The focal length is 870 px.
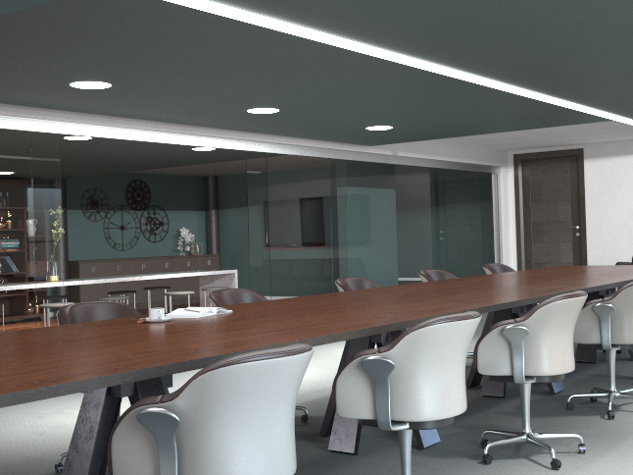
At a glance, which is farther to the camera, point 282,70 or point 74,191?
point 74,191

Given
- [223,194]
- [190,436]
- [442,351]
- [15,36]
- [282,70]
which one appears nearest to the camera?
[190,436]

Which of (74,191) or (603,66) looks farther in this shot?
(74,191)

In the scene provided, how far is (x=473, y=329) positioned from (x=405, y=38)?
6.12 feet

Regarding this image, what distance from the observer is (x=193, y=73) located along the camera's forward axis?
5.14 metres

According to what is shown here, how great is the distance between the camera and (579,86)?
19.5ft

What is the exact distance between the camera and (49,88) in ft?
18.2

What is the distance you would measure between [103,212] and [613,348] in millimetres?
10667

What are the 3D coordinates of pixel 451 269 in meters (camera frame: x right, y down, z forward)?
(1.73, 0.41, 11.11)

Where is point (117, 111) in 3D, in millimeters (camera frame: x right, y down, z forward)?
(-1480, -938, 6551)

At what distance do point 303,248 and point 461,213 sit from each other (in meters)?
3.31

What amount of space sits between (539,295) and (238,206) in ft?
37.6

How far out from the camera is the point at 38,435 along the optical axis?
4.94 metres

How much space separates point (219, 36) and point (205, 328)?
1.56 m

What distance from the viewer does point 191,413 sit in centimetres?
221

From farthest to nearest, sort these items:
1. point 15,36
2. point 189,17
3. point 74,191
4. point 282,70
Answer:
point 74,191 → point 282,70 → point 15,36 → point 189,17

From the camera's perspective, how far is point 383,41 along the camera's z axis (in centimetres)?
442

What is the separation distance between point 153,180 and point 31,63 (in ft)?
33.5

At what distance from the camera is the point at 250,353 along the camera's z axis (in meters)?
2.19

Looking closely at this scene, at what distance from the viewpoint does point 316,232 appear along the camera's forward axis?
894 cm

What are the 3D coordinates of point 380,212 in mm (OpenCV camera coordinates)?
(733, -285, 9875)

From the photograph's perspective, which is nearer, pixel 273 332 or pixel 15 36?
pixel 273 332

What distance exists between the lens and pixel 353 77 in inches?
212
